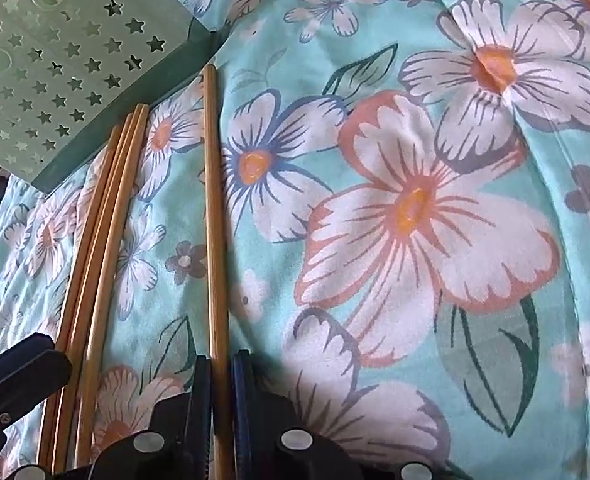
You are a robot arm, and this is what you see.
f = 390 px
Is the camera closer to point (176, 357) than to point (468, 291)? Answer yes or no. no
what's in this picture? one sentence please a few thin wooden sticks lie on a light blue cloth with a flower print, next to a grey-green object with star shapes on it, with black gripper parts at the bottom edge.
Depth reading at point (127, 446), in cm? 6.9 centimeters
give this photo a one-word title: sticks
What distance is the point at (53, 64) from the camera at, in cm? 17.9 centimeters
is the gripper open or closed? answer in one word open
